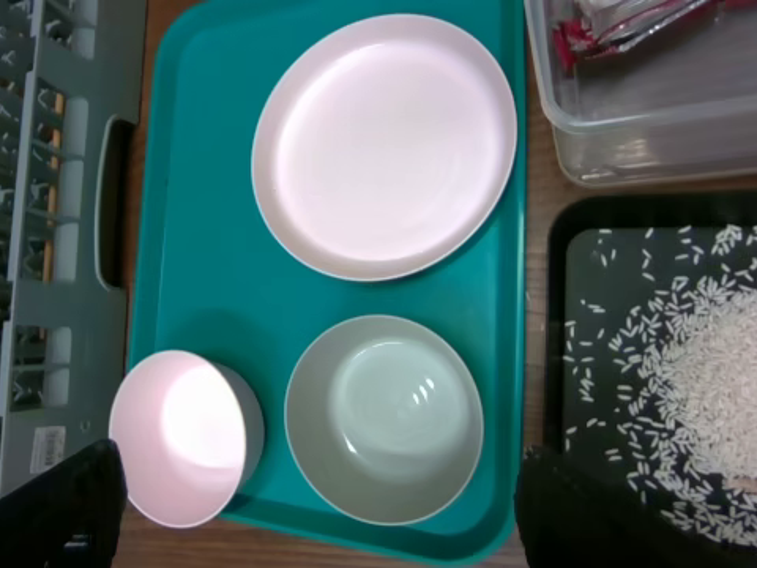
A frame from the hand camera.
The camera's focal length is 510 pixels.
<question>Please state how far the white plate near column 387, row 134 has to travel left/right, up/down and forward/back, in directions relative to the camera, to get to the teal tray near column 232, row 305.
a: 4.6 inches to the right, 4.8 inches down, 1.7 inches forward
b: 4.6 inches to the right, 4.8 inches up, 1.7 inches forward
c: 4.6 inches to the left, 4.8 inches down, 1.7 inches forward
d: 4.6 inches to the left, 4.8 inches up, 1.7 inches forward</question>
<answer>c</answer>
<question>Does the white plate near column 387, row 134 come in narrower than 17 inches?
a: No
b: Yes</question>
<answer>b</answer>
